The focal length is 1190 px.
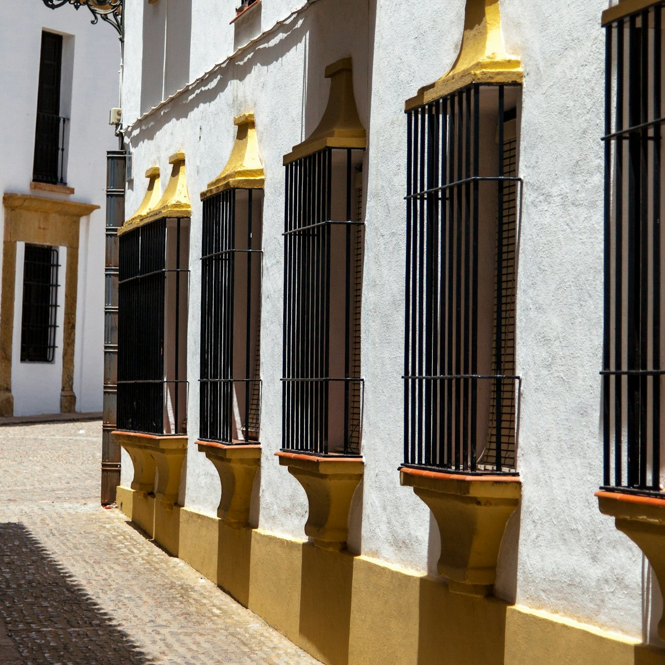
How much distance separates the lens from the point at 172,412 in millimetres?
11188

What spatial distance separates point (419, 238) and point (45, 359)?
62.2ft

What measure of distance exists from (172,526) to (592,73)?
24.0 feet

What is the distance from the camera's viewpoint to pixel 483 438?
226 inches

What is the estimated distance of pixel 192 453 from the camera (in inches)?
417

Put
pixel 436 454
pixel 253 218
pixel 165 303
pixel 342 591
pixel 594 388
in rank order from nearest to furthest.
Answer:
pixel 594 388 < pixel 436 454 < pixel 342 591 < pixel 253 218 < pixel 165 303

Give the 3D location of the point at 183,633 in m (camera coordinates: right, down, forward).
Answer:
(-1.02, 2.05, 8.06)

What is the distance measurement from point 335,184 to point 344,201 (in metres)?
0.13

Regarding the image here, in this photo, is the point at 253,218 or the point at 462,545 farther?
the point at 253,218

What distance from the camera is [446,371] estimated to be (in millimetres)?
5559

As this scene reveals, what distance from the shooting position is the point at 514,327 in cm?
550

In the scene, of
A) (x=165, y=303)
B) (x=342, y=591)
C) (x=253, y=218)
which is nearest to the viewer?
(x=342, y=591)

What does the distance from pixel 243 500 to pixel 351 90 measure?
3243mm

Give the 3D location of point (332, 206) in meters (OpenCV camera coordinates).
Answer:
(0.00, -0.79, 7.42)

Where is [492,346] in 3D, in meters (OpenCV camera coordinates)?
(0.77, 0.07, 5.66)

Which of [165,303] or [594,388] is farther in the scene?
[165,303]

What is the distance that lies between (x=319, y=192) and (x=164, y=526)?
508 centimetres

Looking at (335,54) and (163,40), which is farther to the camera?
(163,40)

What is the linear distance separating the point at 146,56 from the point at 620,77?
924 centimetres

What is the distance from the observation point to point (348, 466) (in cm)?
684

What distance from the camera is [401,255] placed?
645 centimetres

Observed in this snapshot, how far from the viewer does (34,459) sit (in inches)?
679

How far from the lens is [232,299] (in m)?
8.80
